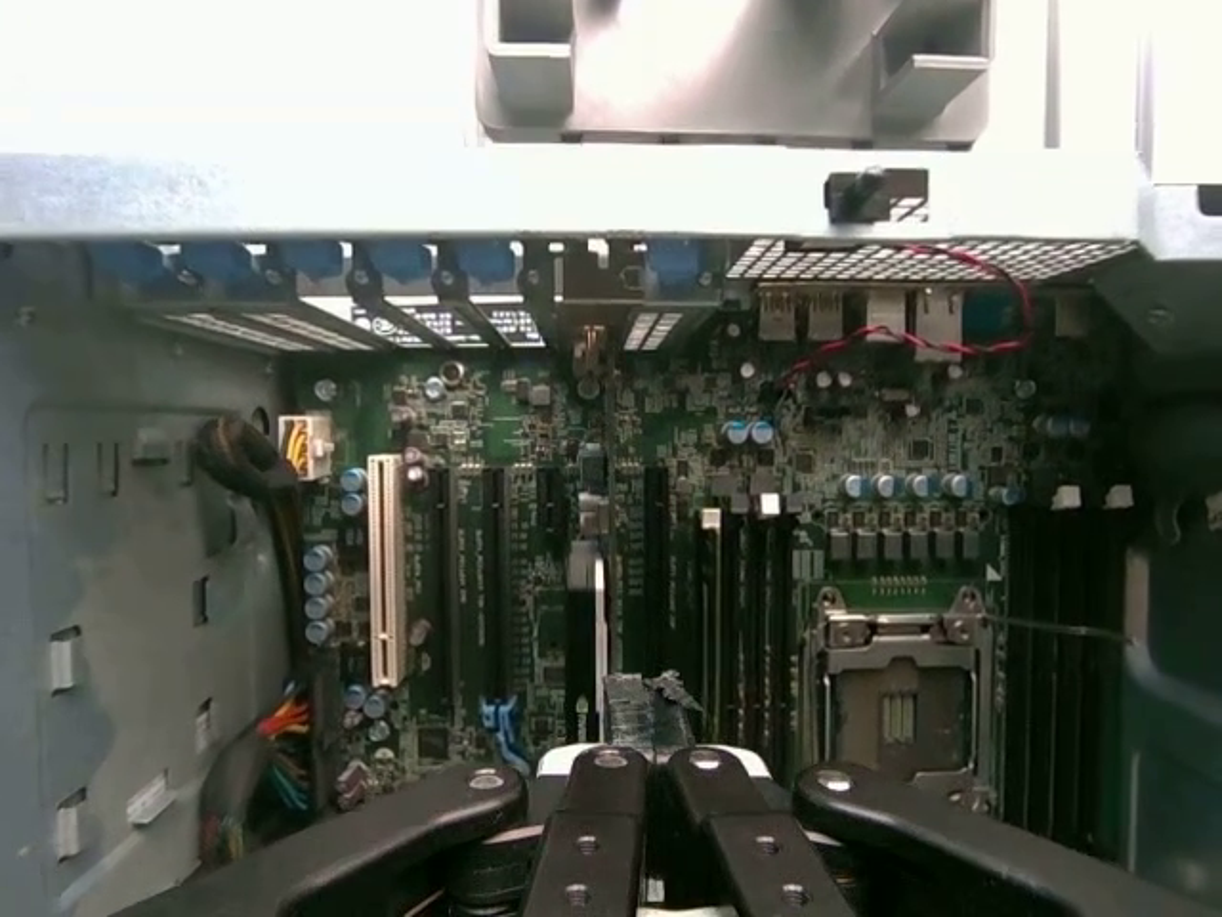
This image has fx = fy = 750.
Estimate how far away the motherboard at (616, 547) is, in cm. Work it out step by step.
Actual size ~ 27.2 cm
Edges: (308, 547), (1009, 547)
Size in the image = 1009 - 308 = 701 px
Distance from the camera = focal length * actual size / size in the image = 750 * 27.2 / 701 = 29.1 cm
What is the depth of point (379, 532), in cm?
27.5
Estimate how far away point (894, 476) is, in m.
0.29
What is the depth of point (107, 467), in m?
0.18
